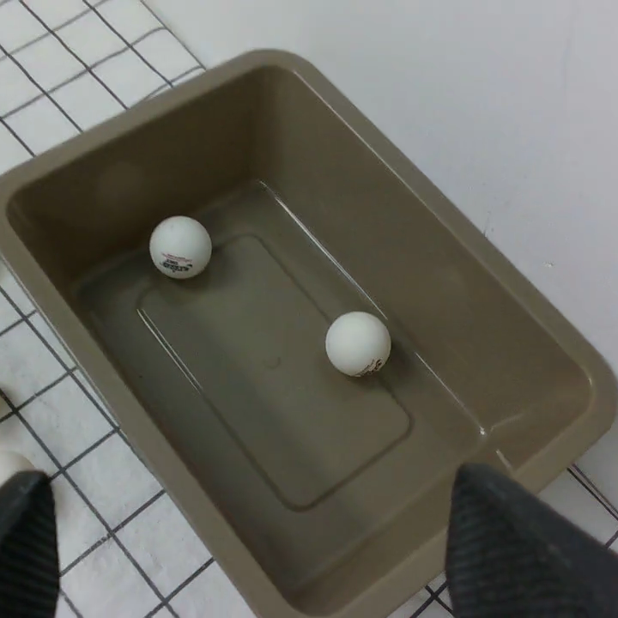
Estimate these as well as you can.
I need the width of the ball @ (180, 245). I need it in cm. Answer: 4.0 centimetres
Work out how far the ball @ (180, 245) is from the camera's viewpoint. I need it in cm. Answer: 49.6 centimetres
